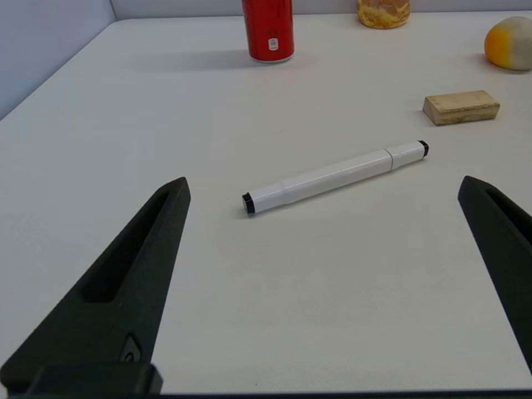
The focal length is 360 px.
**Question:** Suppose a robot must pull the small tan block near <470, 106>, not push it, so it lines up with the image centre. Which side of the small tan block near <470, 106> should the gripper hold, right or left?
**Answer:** left

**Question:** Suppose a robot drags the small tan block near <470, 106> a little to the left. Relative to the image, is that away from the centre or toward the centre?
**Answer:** toward the centre

